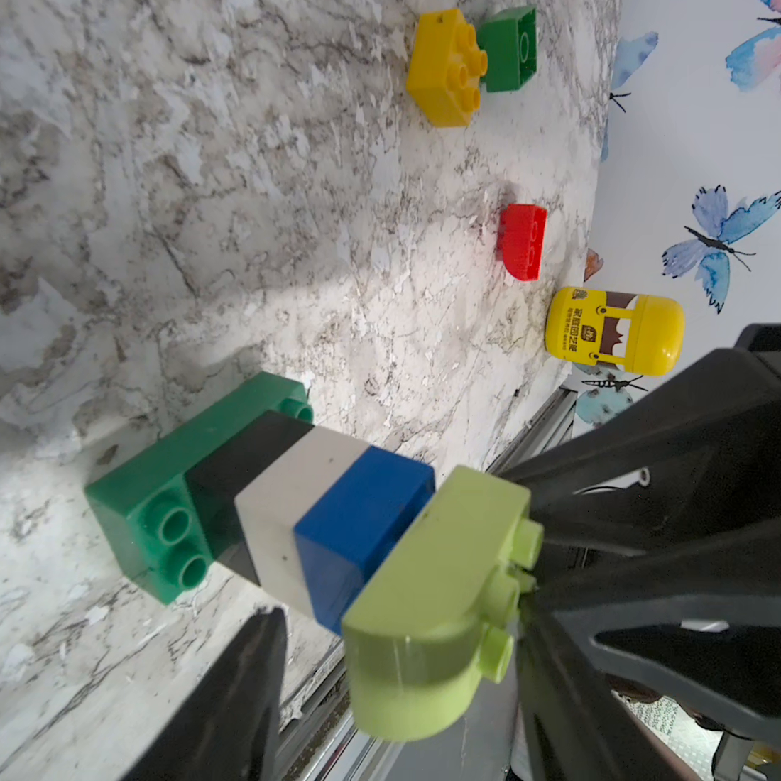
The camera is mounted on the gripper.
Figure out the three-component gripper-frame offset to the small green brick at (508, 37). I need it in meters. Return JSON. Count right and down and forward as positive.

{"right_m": 0.057, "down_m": -0.118, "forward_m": 0.232}

